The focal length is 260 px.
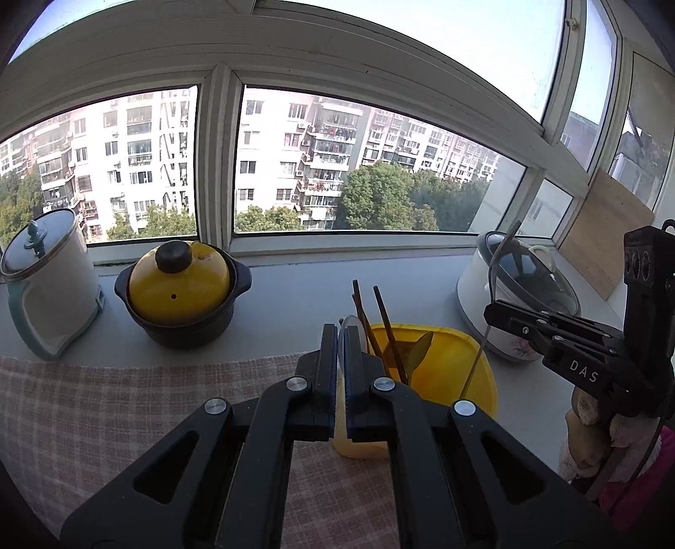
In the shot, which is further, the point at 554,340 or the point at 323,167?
the point at 323,167

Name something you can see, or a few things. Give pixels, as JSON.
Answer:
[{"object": "window", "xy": [338, 168]}]

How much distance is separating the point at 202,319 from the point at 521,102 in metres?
0.881

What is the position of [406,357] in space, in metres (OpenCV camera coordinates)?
(0.066, 0.087, 0.237)

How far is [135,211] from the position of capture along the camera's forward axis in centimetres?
36.5

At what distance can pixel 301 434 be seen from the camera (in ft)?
0.218

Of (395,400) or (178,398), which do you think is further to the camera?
(178,398)

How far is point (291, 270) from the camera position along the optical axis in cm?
48.0

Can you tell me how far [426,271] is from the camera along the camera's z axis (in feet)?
1.902

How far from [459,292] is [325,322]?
274 millimetres

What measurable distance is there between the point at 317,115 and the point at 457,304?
1.508ft

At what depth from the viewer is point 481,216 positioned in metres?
0.732

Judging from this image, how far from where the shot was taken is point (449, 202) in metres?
0.640

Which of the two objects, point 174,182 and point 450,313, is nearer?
point 174,182

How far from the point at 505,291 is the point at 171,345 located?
1.609 ft

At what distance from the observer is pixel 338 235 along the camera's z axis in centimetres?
56.7

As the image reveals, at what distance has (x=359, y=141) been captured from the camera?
0.447 meters

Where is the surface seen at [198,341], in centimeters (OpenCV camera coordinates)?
(-18.2, 9.7, 29.4)
